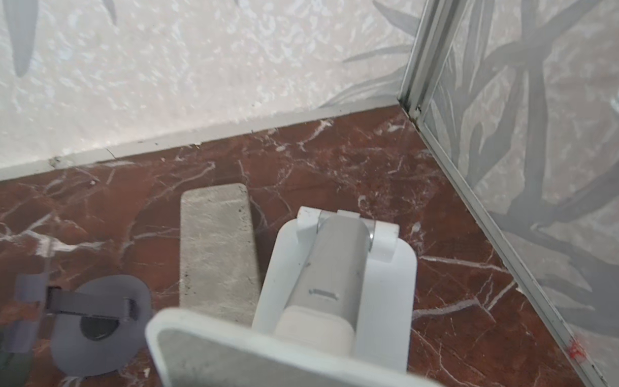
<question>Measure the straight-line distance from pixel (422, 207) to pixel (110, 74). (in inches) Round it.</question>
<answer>15</answer>
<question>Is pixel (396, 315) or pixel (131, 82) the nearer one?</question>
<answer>pixel (396, 315)</answer>
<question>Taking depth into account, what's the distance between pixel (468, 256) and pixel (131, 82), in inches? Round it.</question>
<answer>16</answer>
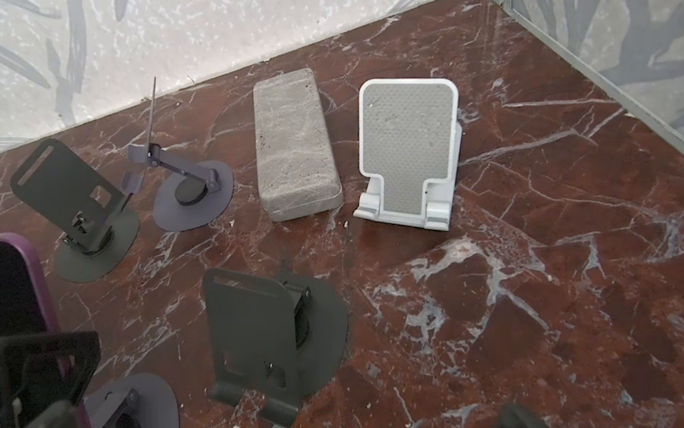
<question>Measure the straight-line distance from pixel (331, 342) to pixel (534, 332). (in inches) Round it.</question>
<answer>5</answer>
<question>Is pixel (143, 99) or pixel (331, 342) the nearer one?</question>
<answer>pixel (331, 342)</answer>
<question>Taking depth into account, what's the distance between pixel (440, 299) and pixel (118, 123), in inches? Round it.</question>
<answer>17</answer>
